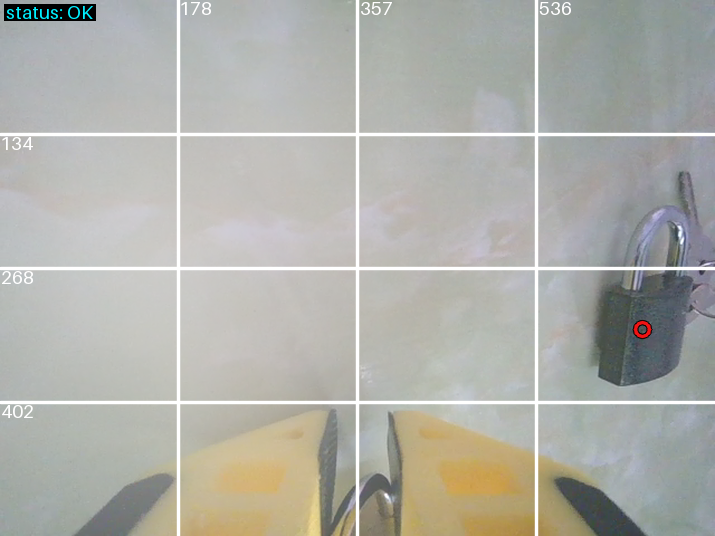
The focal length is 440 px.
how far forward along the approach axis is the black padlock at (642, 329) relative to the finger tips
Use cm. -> 3.2 cm.
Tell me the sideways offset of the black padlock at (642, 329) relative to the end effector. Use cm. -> 7.9 cm right.
